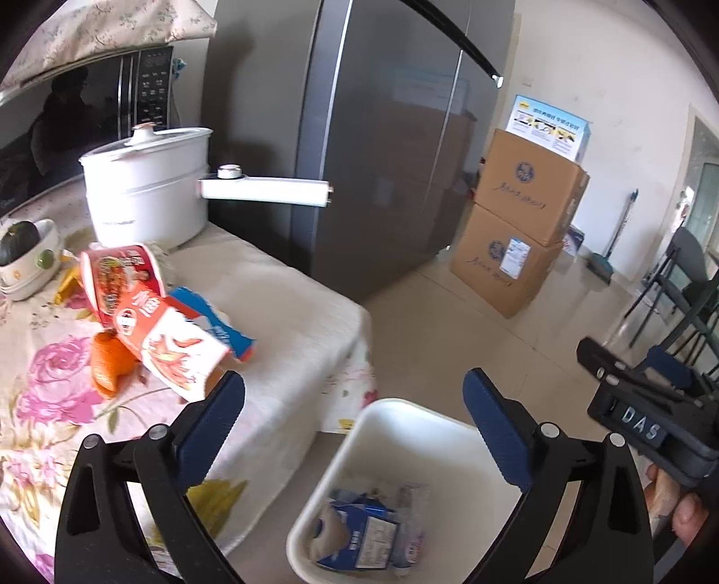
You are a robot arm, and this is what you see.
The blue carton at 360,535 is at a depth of 24.8 cm.
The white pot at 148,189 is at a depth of 27.6 cm.
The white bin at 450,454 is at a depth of 30.6 cm.
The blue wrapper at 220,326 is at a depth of 23.6 cm.
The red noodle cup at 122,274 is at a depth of 21.3 cm.
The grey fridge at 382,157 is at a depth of 50.7 cm.
